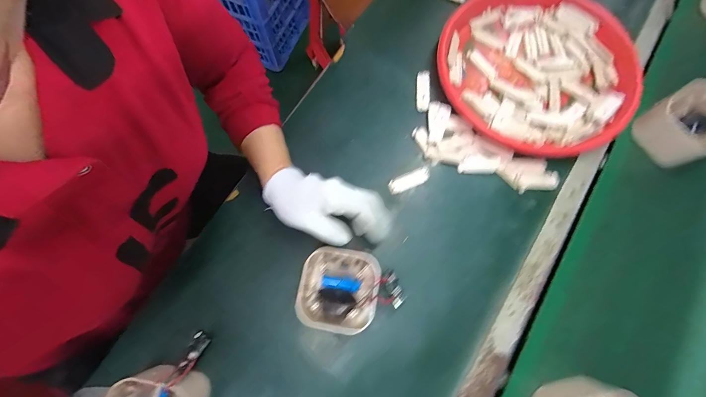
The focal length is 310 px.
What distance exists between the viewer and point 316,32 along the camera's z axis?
1.165 meters

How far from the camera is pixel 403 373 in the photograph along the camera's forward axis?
38.4 cm

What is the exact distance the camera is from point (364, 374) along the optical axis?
38.8 cm

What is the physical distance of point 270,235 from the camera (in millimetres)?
430

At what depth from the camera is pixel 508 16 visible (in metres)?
0.515

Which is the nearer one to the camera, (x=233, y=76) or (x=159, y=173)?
(x=159, y=173)

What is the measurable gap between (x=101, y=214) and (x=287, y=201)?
16.7 centimetres

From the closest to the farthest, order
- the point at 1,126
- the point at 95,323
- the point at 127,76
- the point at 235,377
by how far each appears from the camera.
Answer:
the point at 1,126 → the point at 127,76 → the point at 95,323 → the point at 235,377

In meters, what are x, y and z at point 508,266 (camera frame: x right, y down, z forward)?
(0.199, 0.087, 0.392)

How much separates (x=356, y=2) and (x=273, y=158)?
0.585m

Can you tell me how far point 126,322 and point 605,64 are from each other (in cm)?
78.8

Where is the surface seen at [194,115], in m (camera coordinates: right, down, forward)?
(-0.146, -0.077, 0.281)

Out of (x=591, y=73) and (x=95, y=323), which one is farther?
(x=591, y=73)

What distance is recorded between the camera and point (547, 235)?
42.2 centimetres

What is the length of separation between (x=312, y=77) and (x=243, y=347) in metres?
1.195

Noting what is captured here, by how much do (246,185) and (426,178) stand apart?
10.23 inches

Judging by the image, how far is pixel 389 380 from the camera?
383mm

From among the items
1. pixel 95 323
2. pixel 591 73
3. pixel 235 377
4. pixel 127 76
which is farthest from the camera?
pixel 591 73

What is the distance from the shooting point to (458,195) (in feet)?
1.420

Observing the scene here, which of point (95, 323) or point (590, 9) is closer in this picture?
point (95, 323)

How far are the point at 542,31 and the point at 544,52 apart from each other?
0.126 feet

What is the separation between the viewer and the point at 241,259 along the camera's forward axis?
422 millimetres

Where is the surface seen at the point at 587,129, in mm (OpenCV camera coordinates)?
(341, -100, 443)
